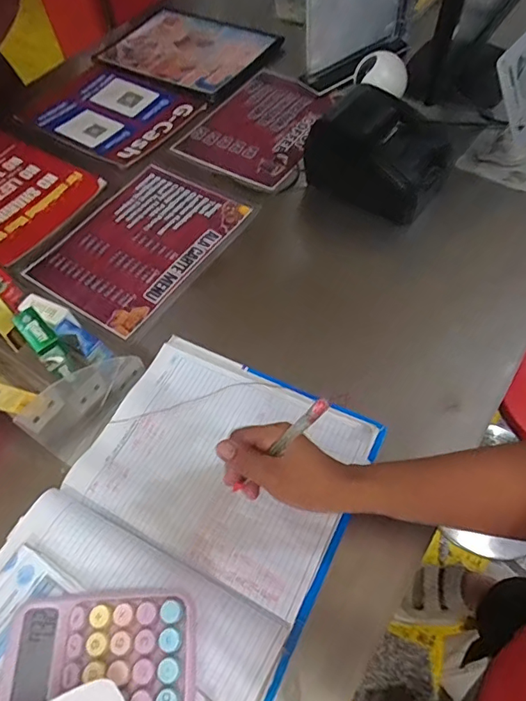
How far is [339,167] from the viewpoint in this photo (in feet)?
2.243

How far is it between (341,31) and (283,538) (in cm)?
87.9

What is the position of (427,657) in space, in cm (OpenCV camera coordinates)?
(39.2, 73.4, 115.7)

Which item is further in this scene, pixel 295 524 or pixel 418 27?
pixel 418 27

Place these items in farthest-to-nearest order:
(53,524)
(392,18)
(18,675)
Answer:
1. (392,18)
2. (53,524)
3. (18,675)

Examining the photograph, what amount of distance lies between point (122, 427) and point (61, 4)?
6.702ft

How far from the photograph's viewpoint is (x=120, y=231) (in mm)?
727

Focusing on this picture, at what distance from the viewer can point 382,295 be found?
663 mm

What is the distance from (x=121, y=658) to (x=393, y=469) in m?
0.260

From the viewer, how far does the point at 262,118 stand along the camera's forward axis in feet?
2.886

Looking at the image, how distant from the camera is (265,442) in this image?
419 mm

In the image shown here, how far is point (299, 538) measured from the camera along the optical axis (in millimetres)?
458

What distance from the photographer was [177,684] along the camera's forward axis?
0.365 metres

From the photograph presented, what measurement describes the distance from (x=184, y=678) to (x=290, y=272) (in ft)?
1.555

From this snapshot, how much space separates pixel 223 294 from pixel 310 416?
0.312 meters

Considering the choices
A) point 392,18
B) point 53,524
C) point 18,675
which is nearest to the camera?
point 18,675

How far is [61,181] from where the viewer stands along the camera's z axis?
807mm

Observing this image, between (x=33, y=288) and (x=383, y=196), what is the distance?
1.660ft

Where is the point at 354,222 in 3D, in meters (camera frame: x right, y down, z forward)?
(0.131, -0.184, 0.698)

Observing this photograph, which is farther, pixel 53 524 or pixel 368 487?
pixel 53 524

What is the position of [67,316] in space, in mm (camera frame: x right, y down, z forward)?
(-213, -37, 527)

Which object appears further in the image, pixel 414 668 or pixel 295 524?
pixel 414 668

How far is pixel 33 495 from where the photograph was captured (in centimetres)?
58.8
